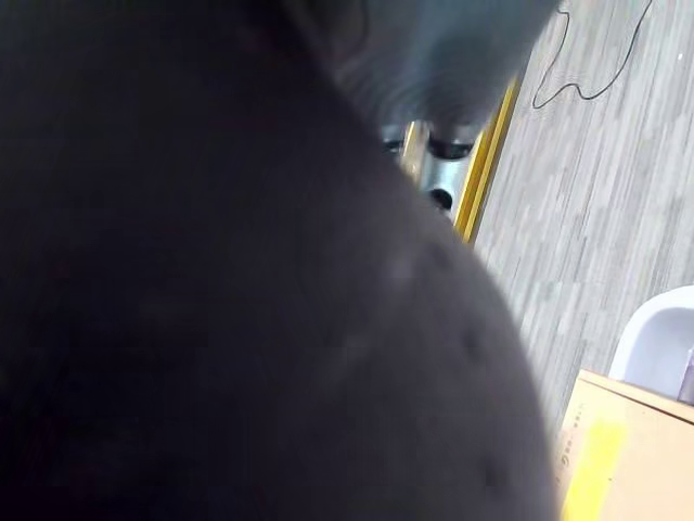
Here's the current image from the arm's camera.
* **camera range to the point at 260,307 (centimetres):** 7
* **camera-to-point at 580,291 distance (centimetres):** 107
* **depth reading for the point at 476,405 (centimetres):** 8
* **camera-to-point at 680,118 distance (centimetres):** 89
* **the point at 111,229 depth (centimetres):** 6
